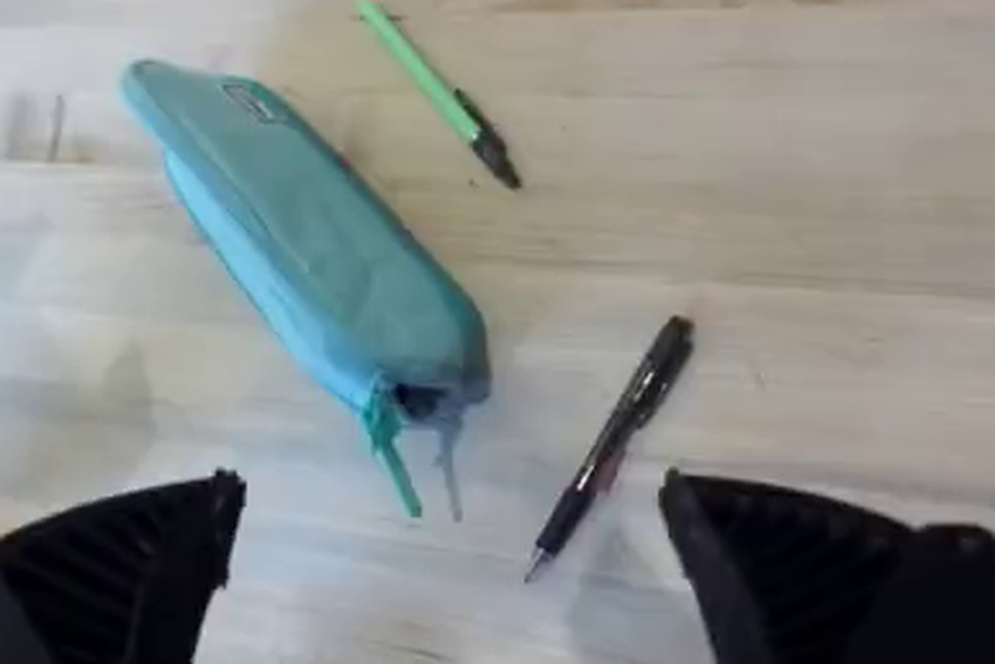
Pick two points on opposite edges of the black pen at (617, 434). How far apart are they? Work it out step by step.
Physical span ≈ 14.5 cm
Endpoints: (527, 581), (687, 323)
Span in the image = √((687 - 527)² + (581 - 323)²) = 304 px
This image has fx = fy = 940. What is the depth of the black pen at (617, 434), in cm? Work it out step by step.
Depth = focal length × physical span / span in the image = 940 × 14.5 / 304 = 44.8 cm
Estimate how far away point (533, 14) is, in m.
0.493
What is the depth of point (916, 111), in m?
0.425
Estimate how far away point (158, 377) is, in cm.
54.5
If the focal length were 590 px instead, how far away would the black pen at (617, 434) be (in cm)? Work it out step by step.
Depth = focal length × physical span / span in the image = 590 × 14.5 / 304 = 28.1 cm
